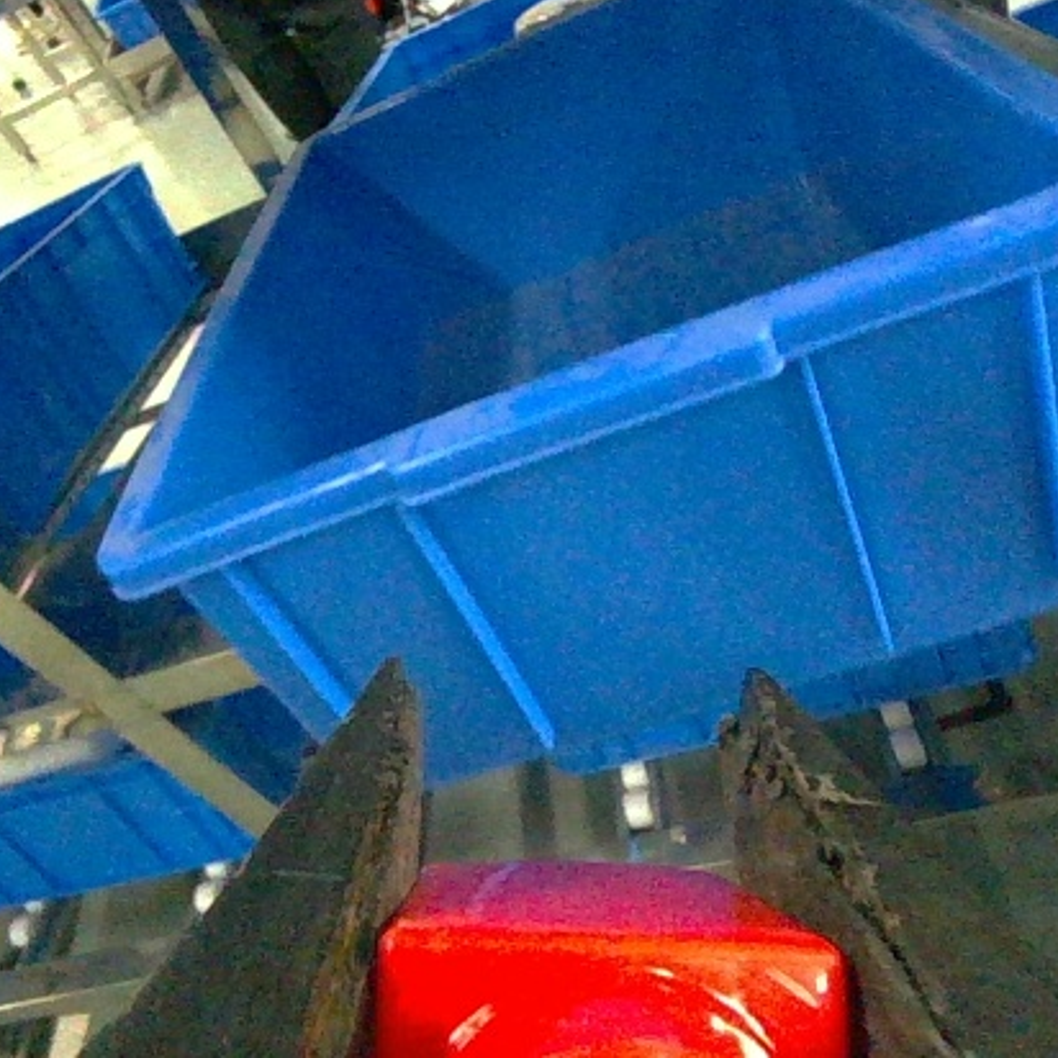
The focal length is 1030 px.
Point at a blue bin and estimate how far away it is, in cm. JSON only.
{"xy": [658, 358], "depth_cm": 30.3}
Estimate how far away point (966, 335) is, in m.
0.302
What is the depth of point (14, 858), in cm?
101.8
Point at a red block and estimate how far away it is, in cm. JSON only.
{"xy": [535, 956], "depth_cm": 7.0}
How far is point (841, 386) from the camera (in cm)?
31.5
